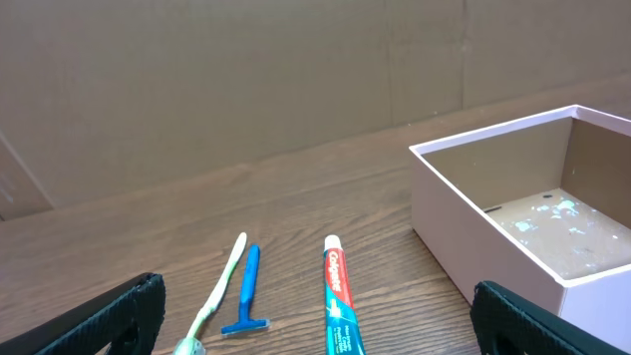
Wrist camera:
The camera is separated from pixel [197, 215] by 48.3 centimetres.
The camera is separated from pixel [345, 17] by 52.3 centimetres.
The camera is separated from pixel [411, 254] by 33.4 centimetres.
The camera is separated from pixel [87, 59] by 49.3 centimetres.
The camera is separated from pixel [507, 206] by 36.5 centimetres.
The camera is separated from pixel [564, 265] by 28.5 centimetres.
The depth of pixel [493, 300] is 8.4 centimetres.
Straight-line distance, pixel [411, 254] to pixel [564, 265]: 13.3 centimetres.
